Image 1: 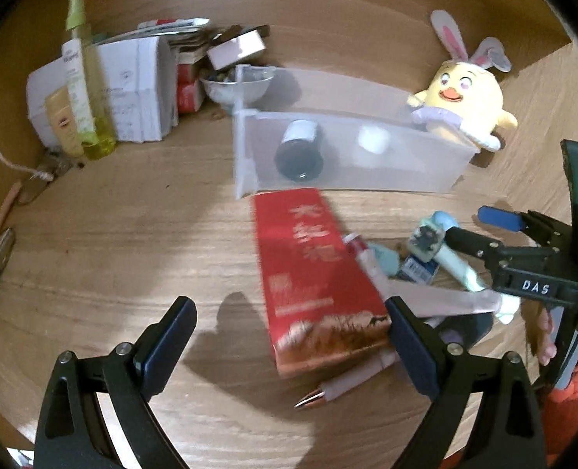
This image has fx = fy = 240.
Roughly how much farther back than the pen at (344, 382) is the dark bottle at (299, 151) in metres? approximately 0.063 m
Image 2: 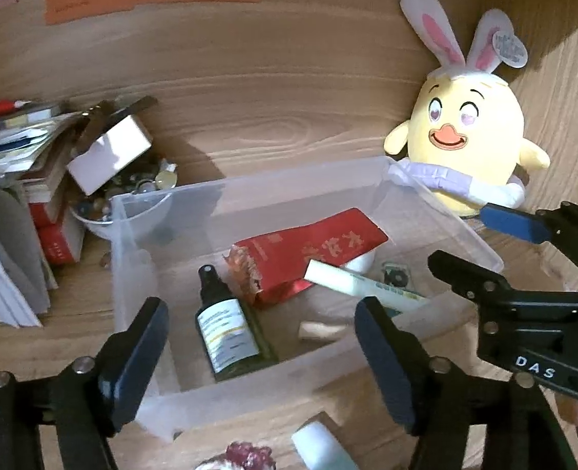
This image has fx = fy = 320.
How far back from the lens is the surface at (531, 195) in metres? approximately 0.322 m
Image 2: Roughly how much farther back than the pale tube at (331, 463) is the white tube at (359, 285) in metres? approximately 0.071 m
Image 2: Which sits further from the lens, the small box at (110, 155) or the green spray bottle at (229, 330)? the small box
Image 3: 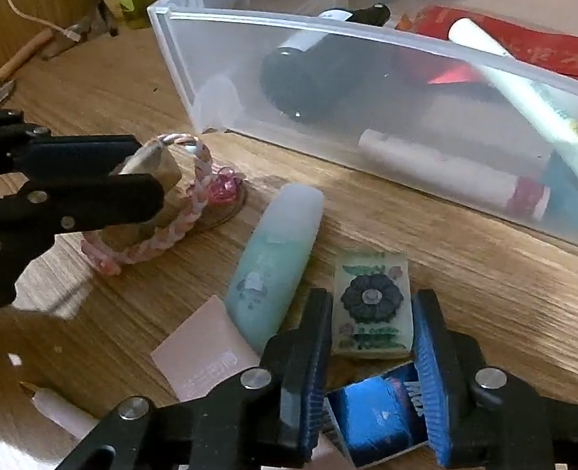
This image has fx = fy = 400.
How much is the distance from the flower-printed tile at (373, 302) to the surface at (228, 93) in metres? approximately 0.116 m
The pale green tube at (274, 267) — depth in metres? approximately 0.145 m
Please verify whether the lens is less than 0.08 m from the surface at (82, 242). no
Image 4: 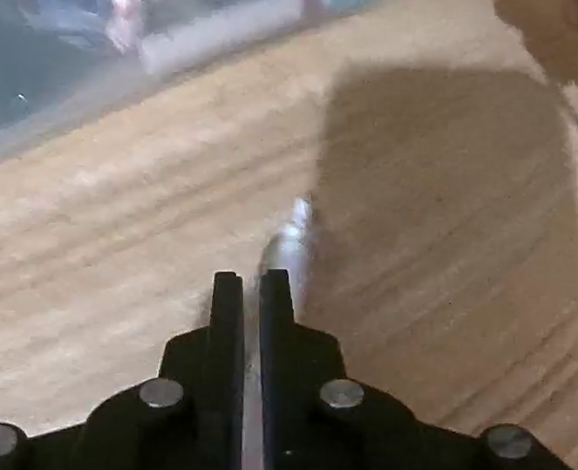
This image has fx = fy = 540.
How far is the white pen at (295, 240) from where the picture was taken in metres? approximately 0.163 m
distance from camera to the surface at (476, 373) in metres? approximately 0.145 m
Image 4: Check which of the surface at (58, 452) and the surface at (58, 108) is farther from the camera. the surface at (58, 108)
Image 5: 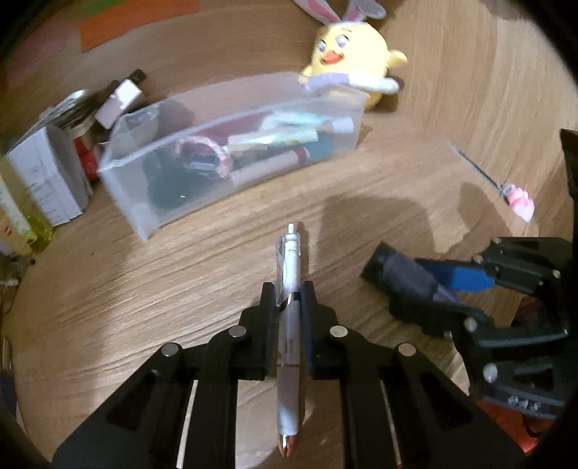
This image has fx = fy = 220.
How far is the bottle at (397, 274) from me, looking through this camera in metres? approximately 0.108 m
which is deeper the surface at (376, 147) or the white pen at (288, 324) the surface at (376, 147)
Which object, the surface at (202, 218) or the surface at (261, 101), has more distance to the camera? the surface at (261, 101)
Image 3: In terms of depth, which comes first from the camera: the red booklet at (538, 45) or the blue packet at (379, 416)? the blue packet
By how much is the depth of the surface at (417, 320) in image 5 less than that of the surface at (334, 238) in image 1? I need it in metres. 0.049 m
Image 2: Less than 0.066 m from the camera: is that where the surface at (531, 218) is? no
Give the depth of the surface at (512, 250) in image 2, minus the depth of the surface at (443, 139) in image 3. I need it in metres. 0.190 m
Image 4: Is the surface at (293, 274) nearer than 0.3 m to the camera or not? yes
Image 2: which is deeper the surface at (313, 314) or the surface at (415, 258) the surface at (415, 258)
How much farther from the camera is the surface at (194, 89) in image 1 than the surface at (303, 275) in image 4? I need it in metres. 0.087 m
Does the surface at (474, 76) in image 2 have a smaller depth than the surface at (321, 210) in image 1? no
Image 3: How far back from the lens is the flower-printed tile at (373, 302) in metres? approximately 0.128 m
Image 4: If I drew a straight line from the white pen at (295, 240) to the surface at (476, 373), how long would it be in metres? approximately 0.067 m
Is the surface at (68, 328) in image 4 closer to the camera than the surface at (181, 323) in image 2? yes
